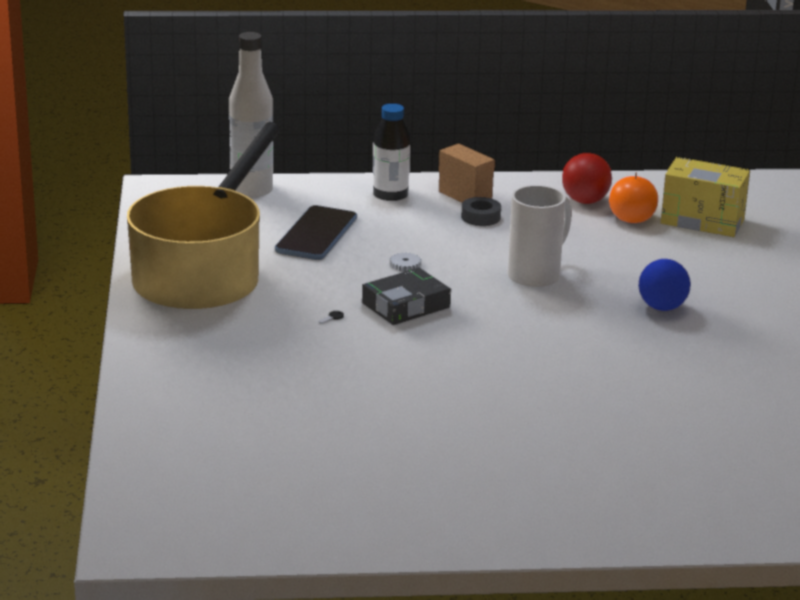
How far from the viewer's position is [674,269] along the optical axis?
246.7 cm

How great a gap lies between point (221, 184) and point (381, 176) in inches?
10.84

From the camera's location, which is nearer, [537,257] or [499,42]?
[537,257]

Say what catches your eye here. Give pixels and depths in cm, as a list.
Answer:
- gear [405,261]: 259.0 cm
- mug [537,234]: 251.6 cm

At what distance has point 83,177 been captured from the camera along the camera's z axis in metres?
4.567

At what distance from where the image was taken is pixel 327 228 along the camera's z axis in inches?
105.15

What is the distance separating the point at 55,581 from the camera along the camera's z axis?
10.441 feet

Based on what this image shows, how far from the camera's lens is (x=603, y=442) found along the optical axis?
2219 millimetres

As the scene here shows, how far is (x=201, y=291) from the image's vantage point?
2.464 m

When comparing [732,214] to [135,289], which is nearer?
[135,289]

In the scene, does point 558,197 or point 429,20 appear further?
point 429,20

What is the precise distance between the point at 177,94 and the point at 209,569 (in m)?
1.282

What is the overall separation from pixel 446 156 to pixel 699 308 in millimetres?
461

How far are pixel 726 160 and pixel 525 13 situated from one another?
0.432 meters

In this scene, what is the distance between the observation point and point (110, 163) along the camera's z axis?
15.224ft

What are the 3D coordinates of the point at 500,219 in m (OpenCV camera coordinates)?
(0.140, -0.112, 2.726)

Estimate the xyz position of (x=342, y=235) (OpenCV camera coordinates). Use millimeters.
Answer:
(-78, -88, 2665)

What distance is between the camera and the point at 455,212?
9.003 feet
